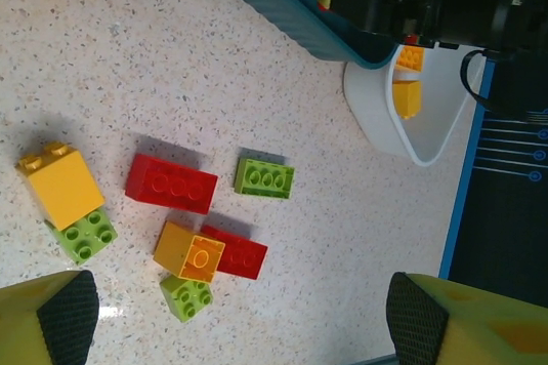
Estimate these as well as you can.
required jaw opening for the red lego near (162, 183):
3.0 centimeters.
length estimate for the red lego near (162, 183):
6.7 centimeters.
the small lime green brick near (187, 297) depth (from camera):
30.9 centimeters.
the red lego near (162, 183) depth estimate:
28.2 centimeters.
